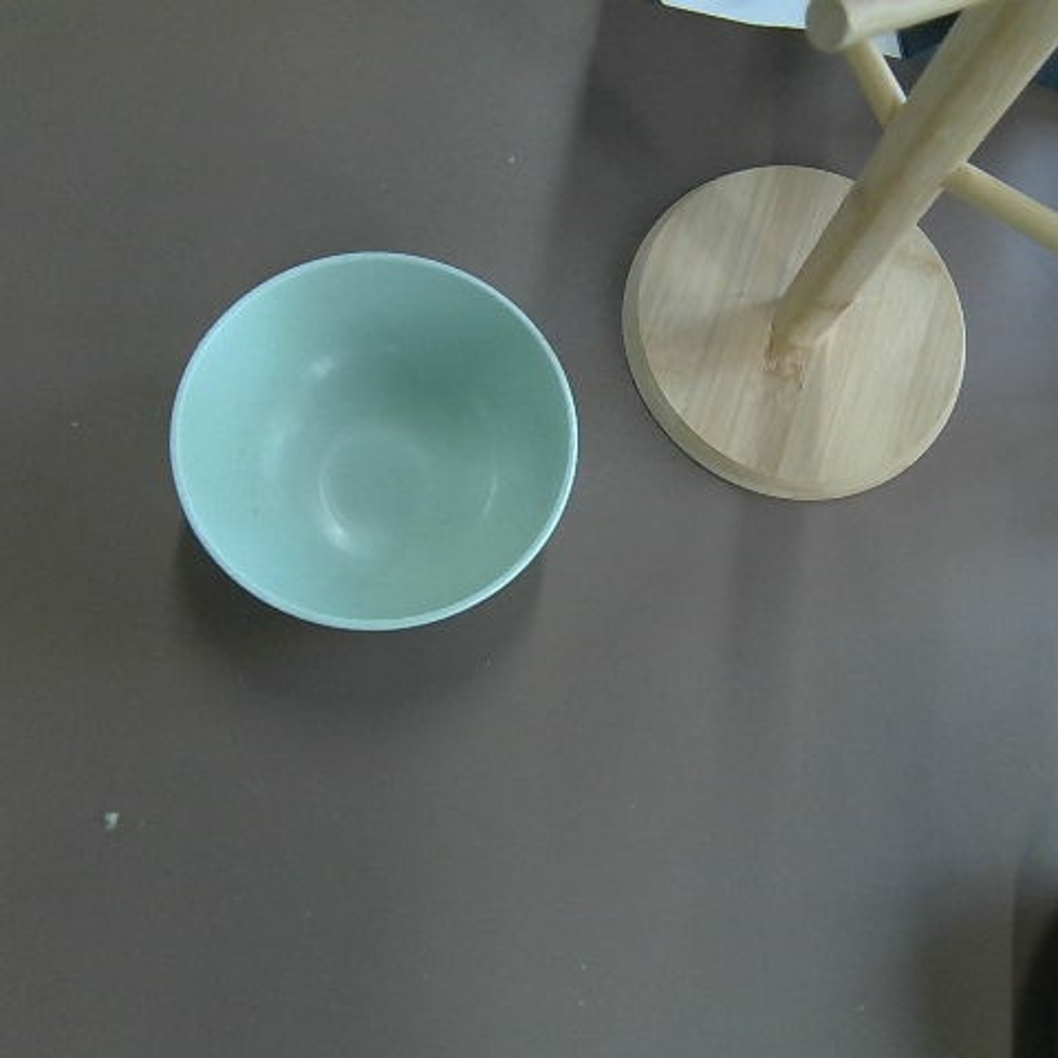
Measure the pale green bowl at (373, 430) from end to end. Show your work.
True size ≈ 13.3 cm
Edge pixels: (173, 441), (576, 441)
Size in pixels = 576 − 173 = 403 px
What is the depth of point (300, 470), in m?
0.380
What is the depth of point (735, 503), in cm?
42.0
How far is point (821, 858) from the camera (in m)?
0.391
